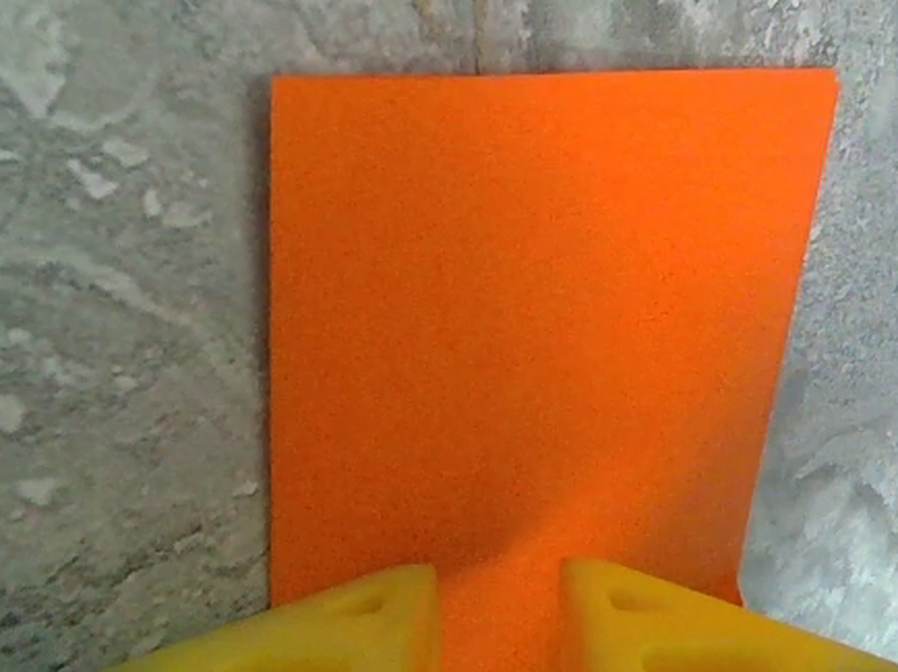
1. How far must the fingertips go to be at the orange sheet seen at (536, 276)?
3.8 centimeters
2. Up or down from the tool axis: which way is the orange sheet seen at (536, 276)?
up
